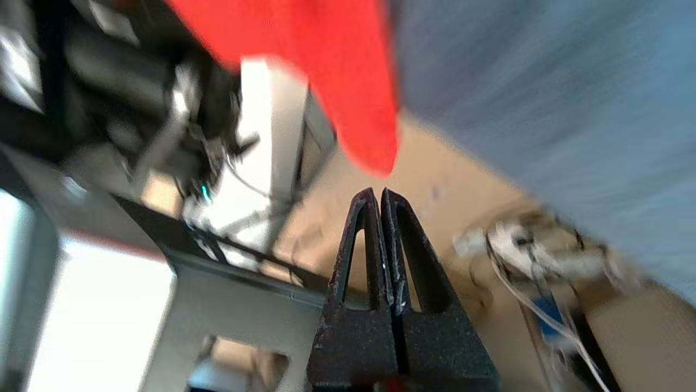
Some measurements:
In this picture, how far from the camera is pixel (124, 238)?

17.7 cm

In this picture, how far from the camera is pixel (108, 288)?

17.2 cm

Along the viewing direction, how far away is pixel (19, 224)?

17.4 cm

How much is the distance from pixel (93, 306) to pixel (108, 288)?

1.3 cm

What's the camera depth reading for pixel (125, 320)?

18.3 cm

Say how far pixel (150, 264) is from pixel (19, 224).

7.0 cm

